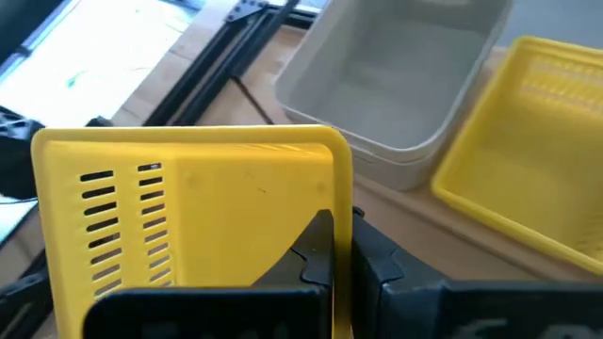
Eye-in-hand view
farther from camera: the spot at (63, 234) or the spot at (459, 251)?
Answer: The spot at (459, 251).
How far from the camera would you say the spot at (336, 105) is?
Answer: 38.7 cm.
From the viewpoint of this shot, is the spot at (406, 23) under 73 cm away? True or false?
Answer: True.
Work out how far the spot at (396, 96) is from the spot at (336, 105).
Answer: 7.3 cm.
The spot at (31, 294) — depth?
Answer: 40.3 cm.
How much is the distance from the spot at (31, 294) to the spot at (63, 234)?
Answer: 42.0 cm.
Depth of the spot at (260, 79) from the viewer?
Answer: 49.8 cm.
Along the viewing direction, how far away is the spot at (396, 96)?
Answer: 36.6 cm.
